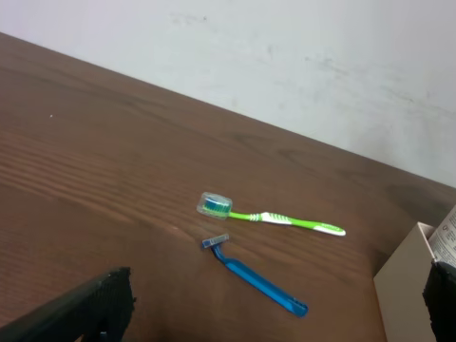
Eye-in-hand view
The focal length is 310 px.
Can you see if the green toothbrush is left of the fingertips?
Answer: yes
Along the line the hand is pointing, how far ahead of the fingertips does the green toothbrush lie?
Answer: roughly 218 mm
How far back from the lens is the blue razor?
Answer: roughly 280 mm
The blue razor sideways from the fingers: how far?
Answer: 14 mm to the right
